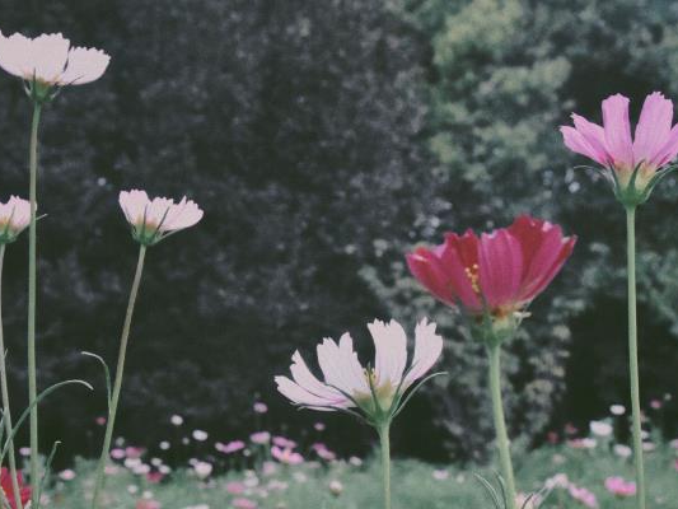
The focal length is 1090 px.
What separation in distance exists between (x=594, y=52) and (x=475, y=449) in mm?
2848

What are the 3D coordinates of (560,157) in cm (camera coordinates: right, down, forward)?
(135, -59, 666)

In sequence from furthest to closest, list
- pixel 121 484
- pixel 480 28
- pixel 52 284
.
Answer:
1. pixel 480 28
2. pixel 52 284
3. pixel 121 484

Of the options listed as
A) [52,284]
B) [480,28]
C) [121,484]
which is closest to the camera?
[121,484]

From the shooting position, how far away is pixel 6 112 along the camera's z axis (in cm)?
538

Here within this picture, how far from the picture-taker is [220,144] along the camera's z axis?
5.63 meters

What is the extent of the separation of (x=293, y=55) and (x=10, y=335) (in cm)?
203

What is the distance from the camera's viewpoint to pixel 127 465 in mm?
4602

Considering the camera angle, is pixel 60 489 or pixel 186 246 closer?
pixel 60 489

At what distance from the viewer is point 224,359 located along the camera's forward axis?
18.5 feet

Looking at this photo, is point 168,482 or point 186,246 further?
point 186,246

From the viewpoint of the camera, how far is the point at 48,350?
218 inches

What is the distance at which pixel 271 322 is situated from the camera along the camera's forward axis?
5566mm

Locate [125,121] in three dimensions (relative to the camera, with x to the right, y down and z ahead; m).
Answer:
(-1.10, -0.68, 5.60)

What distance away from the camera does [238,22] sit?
5.54 metres

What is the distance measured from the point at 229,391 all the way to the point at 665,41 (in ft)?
11.5

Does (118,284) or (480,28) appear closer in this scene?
(118,284)

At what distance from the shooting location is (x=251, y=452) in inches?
224

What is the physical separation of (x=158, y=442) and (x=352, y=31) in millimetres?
2376

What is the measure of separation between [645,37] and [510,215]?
174 cm

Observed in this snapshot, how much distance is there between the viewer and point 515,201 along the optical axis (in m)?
6.35

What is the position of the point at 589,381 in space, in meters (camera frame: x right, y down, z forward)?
(1.62, 0.82, 7.09)

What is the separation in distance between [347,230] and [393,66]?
3.26 ft
